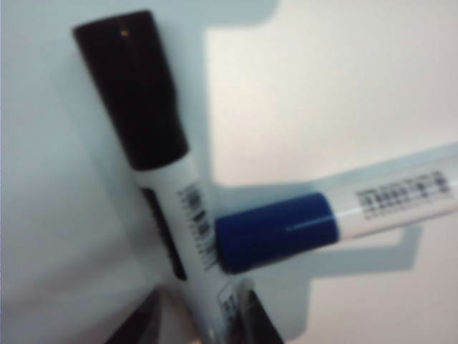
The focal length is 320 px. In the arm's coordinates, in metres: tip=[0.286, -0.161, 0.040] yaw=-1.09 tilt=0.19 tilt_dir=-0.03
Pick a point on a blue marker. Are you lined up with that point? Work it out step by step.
Blue marker: at (261, 236)
Spot straight below the gripper: (203, 303)
Error right in the image: about 0.016 m
Error up in the image: about 0.023 m
Image right, in the arm's axes = (cos(yaw), sin(yaw)) = (cos(-1.09), sin(-1.09)) = (0.462, -0.887)
Image up, in the arm's axes = (-sin(yaw), cos(yaw)) = (0.887, 0.462)
Move = error right * image right + error up * image up = 0.016 * (0.462, -0.887) + 0.023 * (0.887, 0.462) = (0.028, -0.004) m
Target = tip + move = (0.286, -0.161) + (0.028, -0.004) = (0.314, -0.165) m
Length of the move = sqrt(0.028^2 + (-0.004)^2) = 0.028 m
Lined up (within 0.02 m)? 0.028 >= 0.02, so no
